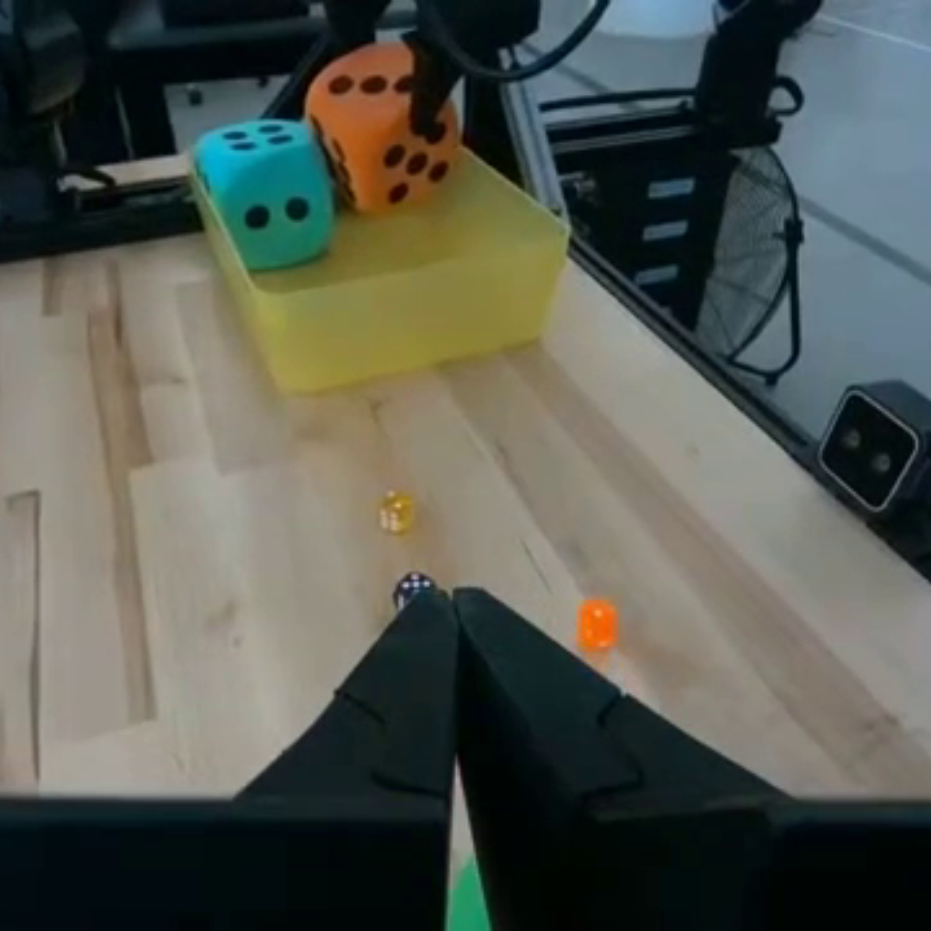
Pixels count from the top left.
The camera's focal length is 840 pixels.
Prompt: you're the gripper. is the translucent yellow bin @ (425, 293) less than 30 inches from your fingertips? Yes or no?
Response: yes

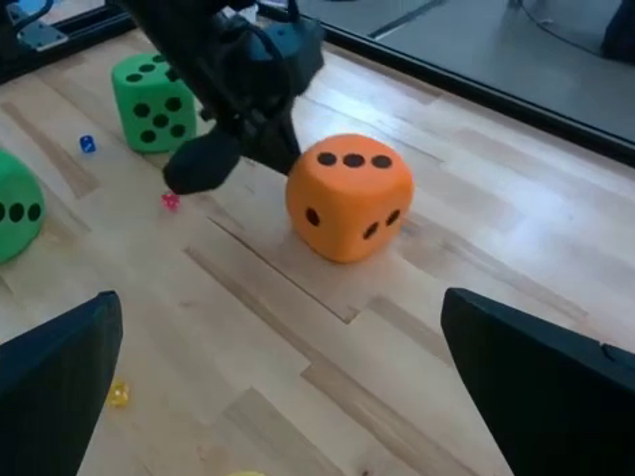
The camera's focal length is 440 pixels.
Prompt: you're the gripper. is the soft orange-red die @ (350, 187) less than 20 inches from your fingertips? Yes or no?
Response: yes

